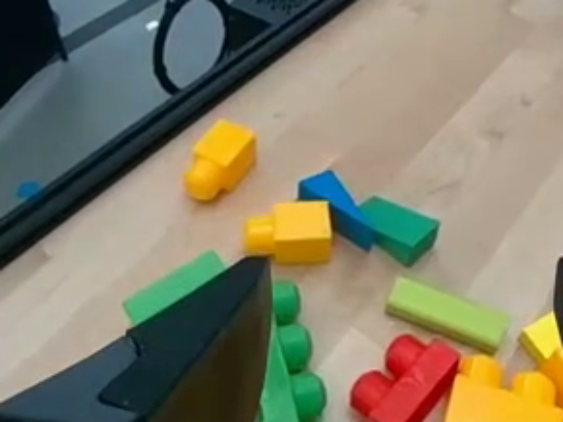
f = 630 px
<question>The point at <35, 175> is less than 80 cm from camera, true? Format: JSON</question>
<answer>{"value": false}</answer>
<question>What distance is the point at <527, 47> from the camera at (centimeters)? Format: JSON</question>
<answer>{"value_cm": 56.9}</answer>
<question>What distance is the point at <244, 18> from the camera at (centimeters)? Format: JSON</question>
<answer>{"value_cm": 104.5}</answer>
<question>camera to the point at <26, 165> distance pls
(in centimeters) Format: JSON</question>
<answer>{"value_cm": 157.4}</answer>
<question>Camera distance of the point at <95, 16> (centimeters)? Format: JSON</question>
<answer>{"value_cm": 190.6}</answer>
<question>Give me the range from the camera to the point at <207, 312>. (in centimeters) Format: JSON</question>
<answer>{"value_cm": 8.6}</answer>
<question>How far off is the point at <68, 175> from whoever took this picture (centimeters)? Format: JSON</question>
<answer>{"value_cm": 46.2}</answer>
